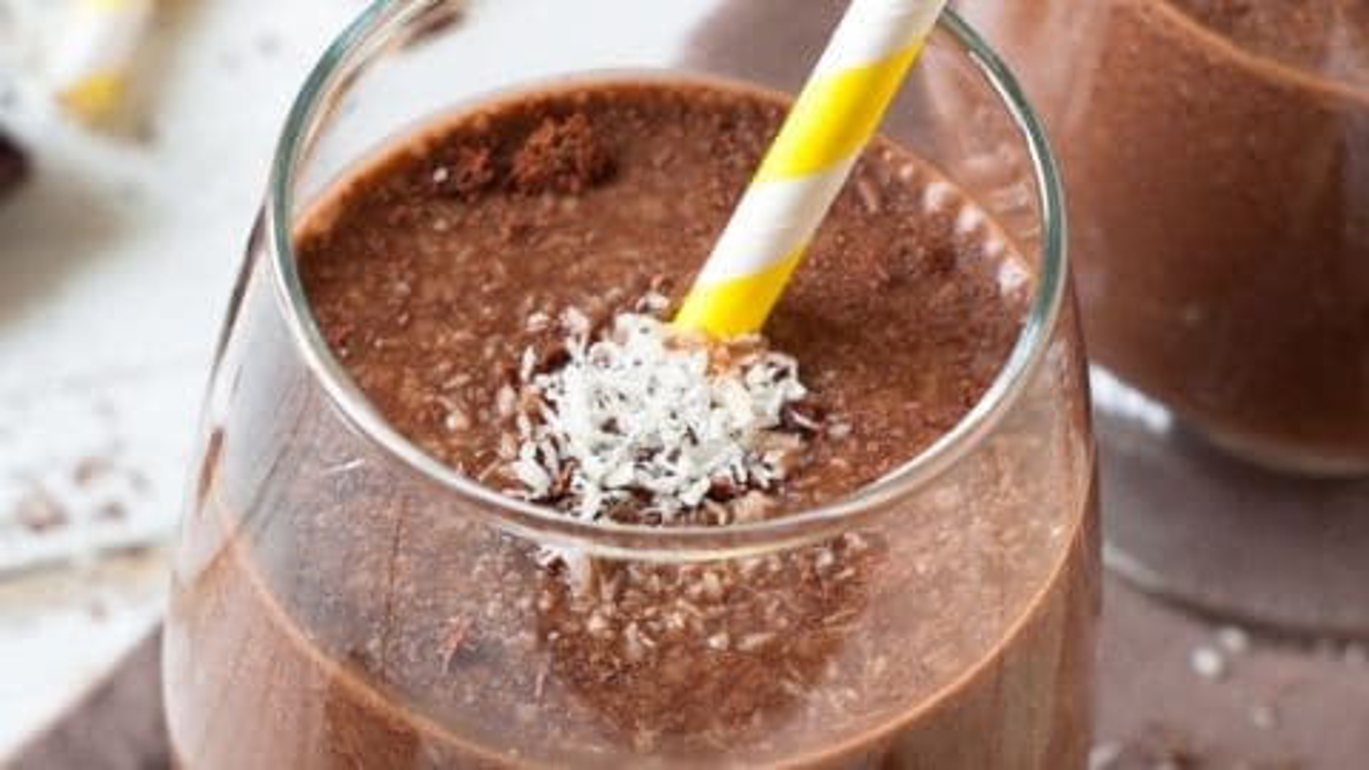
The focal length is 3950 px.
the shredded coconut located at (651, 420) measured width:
0.022 metres
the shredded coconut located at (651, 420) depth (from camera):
0.297 metres
